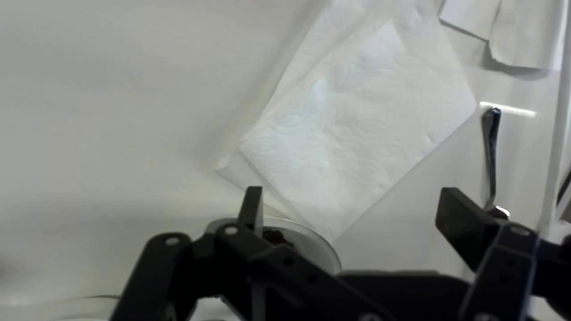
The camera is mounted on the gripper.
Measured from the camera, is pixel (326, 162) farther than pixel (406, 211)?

No

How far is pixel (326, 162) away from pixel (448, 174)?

13.5 cm

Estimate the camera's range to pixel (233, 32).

23.6 cm

